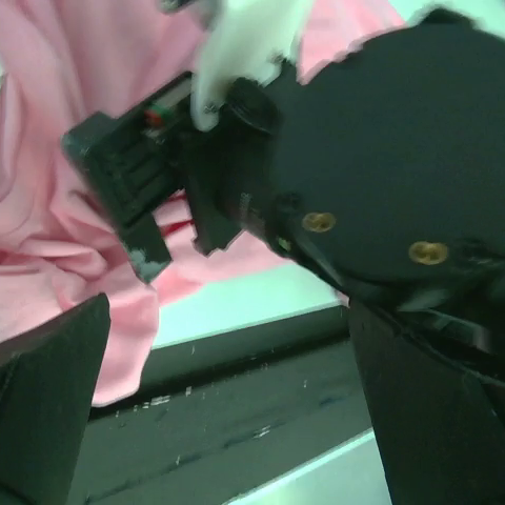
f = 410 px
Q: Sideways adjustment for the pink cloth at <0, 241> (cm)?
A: left by 13.4 cm
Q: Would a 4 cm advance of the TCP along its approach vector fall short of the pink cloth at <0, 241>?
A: yep
